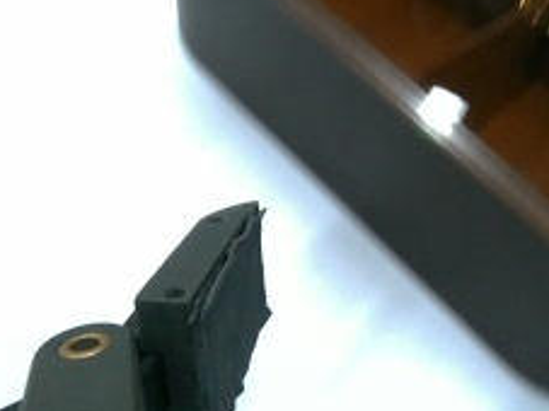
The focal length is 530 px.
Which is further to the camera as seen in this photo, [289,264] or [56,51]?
[56,51]

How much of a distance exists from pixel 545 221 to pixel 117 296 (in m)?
0.128

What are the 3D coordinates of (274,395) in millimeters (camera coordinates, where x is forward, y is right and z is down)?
(159, 1, 57)

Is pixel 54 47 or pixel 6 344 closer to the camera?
pixel 6 344

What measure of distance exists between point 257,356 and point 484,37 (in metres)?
0.138

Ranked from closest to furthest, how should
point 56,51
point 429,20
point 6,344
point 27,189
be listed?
point 6,344, point 27,189, point 56,51, point 429,20

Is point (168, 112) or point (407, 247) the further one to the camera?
point (168, 112)

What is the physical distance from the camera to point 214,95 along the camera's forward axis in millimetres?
222

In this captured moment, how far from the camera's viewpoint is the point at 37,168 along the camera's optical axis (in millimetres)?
196

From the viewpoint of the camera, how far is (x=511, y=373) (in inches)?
6.51

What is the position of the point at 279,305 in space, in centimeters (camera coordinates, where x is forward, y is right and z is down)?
(17.4, 0.2, 3.3)

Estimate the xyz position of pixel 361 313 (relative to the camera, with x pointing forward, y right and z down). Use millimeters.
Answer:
(174, 30, 36)

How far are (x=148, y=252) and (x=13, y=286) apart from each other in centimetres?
3.9

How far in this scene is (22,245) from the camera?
0.180 meters

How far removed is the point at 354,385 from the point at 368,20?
176 mm

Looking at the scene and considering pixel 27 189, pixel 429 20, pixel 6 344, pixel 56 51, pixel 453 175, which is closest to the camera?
pixel 453 175

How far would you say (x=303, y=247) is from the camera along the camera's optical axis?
0.612 feet

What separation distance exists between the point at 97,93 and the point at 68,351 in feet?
0.537

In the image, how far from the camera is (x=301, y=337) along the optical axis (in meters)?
0.169

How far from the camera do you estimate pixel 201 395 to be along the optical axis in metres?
0.074

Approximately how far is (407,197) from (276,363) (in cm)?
6.6

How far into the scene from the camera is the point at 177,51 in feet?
0.766

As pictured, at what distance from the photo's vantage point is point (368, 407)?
0.158 meters
